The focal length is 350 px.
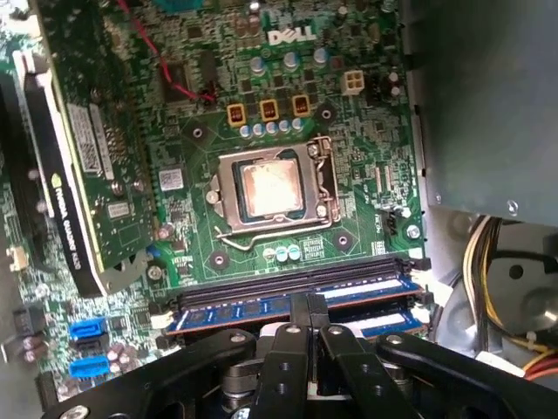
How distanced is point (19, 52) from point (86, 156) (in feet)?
0.354

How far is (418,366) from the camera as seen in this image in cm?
10.1

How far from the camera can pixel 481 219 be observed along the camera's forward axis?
0.658ft

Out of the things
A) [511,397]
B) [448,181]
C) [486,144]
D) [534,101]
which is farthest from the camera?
[448,181]

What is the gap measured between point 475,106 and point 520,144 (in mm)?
33

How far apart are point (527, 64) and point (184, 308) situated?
197 millimetres

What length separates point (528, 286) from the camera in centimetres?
22.7

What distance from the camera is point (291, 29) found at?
7.64 inches

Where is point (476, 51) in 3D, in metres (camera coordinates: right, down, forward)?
(0.086, -0.071, 0.149)

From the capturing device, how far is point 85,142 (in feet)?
0.438

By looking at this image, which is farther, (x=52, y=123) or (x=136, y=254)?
(x=136, y=254)

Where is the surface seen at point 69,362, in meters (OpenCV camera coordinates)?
(-0.127, 0.090, 0.206)

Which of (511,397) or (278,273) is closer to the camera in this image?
(511,397)

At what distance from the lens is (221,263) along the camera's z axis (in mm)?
205

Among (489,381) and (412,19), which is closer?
(489,381)

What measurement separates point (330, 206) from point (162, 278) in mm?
108

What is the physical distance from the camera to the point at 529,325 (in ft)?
0.760

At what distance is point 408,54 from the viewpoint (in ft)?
0.673

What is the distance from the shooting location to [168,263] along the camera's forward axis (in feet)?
0.671

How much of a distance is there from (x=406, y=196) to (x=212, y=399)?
15.6cm

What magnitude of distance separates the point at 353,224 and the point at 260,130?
3.06 inches

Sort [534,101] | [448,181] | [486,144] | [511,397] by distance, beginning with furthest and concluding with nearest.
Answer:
[448,181] > [486,144] > [534,101] > [511,397]

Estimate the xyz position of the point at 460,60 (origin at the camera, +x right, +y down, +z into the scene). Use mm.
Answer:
(86, -72, 161)
